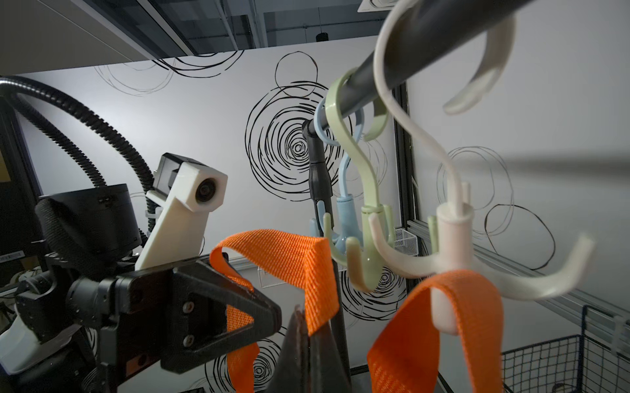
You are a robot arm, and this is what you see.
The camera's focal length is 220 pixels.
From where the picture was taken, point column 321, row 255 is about 0.09m away.
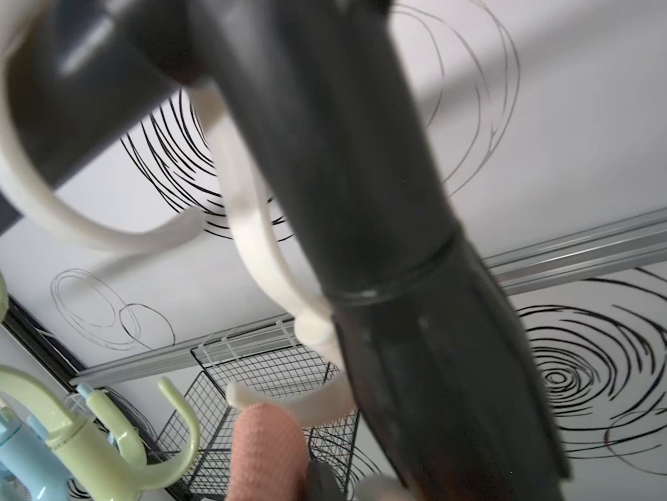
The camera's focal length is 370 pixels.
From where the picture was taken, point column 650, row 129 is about 0.34m away.
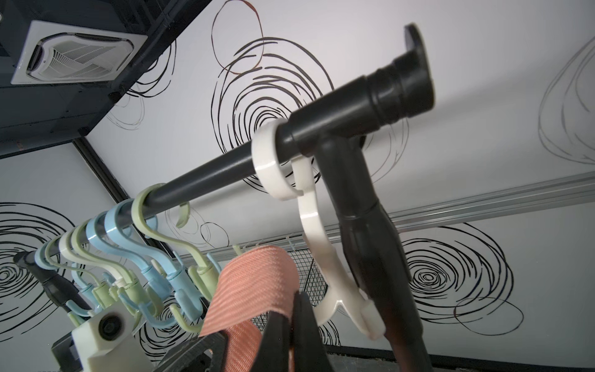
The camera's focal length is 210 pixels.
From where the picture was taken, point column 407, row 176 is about 0.42m away.
